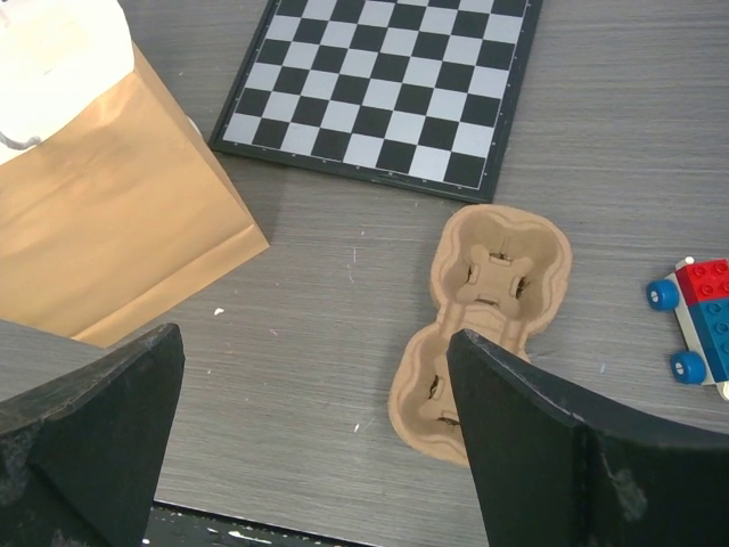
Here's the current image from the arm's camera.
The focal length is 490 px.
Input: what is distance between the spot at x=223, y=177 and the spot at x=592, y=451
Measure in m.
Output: approx. 0.403 m
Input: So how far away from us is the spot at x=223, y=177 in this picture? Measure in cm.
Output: approx. 42.8 cm
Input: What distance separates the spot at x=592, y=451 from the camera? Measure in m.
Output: approx. 0.074 m
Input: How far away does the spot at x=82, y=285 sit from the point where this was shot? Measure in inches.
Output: approx. 15.4 in
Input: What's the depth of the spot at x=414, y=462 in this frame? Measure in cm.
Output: approx. 44.5 cm
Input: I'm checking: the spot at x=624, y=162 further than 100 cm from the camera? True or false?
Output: false
